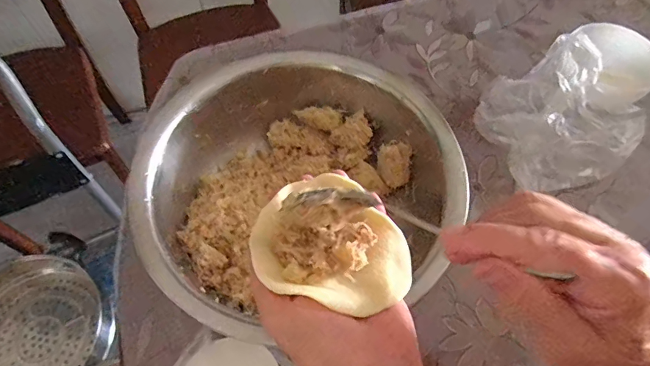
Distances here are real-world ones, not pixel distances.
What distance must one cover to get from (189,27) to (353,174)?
0.935 m

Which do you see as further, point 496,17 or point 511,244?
point 496,17

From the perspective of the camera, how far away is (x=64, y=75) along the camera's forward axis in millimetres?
1181

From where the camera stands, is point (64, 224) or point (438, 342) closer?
point (438, 342)

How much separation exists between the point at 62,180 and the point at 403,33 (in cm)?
105.8

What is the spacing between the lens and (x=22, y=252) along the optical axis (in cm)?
117.3

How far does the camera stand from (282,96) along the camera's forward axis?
556 millimetres

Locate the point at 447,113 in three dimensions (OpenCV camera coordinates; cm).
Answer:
(17.9, -10.1, 62.7)

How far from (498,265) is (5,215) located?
1315 mm

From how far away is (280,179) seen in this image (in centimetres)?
48.2

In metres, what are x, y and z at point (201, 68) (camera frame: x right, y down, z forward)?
(-0.186, -0.173, 0.644)

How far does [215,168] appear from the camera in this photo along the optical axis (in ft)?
1.714

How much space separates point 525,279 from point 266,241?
0.162 m

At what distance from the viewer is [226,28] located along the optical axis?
1.281 m

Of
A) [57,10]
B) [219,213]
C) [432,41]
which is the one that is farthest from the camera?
[57,10]

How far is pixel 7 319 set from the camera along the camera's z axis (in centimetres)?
105.2

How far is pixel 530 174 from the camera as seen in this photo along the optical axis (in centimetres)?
53.2

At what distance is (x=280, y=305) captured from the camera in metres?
0.263

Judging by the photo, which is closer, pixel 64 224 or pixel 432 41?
pixel 432 41

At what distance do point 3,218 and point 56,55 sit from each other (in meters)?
0.454

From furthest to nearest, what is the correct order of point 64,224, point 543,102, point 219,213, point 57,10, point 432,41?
point 64,224 → point 57,10 → point 432,41 → point 543,102 → point 219,213

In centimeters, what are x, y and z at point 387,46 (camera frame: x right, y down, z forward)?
(9.8, -21.3, 67.0)

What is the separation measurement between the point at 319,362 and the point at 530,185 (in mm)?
401
